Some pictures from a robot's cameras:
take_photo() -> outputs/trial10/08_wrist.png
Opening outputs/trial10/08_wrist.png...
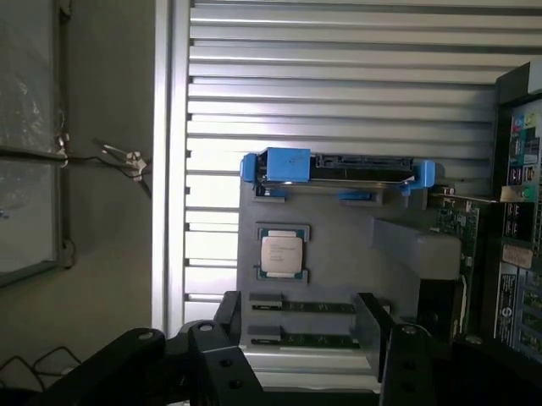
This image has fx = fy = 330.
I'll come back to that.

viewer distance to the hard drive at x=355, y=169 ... 20.6 cm
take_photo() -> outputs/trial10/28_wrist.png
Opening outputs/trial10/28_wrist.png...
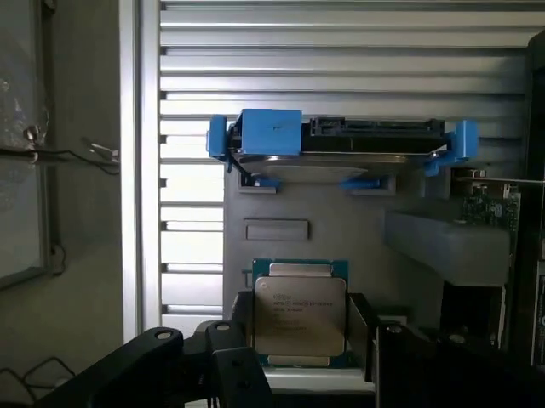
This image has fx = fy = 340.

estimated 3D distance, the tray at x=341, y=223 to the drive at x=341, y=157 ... 15.3 cm
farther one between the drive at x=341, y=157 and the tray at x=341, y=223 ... The tray
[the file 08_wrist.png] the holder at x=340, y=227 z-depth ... 35.5 cm
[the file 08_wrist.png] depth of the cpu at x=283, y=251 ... 34.4 cm
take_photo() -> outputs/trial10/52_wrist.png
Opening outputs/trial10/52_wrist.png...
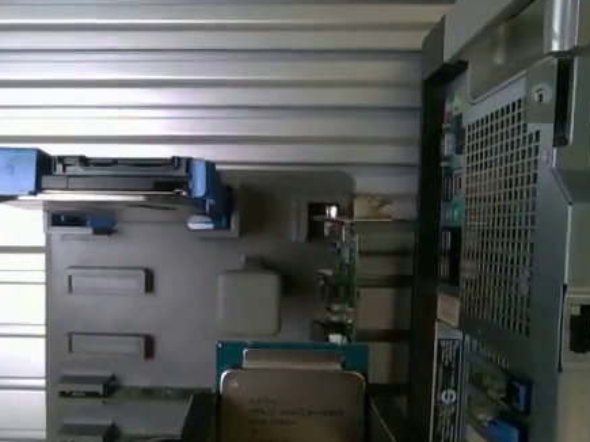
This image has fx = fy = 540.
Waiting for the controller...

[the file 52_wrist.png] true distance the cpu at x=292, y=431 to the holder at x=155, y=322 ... 24.9 cm
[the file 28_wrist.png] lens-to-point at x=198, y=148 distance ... 30.7 cm
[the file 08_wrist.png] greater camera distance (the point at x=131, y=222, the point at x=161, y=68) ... The point at x=131, y=222
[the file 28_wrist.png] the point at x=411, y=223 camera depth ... 23.1 cm
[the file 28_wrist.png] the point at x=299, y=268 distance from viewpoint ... 14.8 cm
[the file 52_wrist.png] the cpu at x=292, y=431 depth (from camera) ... 13.9 cm
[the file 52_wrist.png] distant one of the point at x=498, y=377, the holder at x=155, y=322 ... The holder at x=155, y=322
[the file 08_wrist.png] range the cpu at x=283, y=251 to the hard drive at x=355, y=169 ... 15.9 cm
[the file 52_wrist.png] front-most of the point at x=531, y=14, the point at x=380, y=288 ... The point at x=531, y=14
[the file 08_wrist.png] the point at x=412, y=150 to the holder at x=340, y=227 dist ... 11.4 cm
